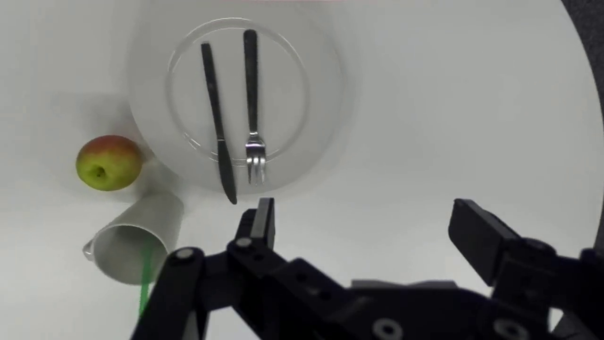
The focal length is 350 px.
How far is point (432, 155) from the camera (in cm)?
47.6
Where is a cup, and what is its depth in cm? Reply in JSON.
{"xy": [137, 235], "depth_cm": 46.4}
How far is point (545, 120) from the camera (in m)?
0.470
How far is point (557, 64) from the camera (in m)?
0.442
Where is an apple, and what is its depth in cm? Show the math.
Location: (109, 162)
Edge pixels: (109, 135), (109, 191)
Apparent size = 191 − 135 = 56 px
Real size ≈ 6.6 cm
Depth = focal length × real size ÷ apparent size = 350 × 6.6 ÷ 56 = 41.2 cm
